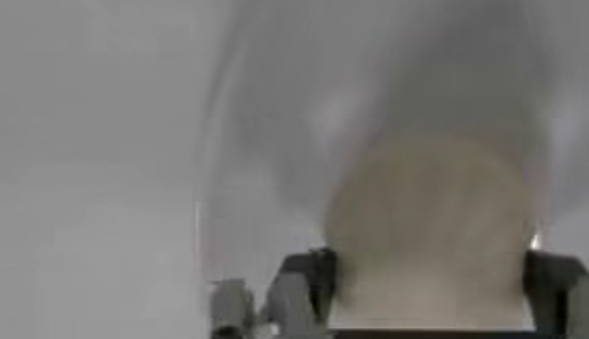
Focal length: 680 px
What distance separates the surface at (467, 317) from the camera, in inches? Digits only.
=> 9.0
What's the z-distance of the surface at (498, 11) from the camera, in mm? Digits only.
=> 231
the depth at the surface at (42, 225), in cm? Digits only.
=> 27.7
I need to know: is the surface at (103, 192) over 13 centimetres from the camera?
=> Yes
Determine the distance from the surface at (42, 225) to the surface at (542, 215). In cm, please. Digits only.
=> 18.8
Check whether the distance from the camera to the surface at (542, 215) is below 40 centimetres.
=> Yes
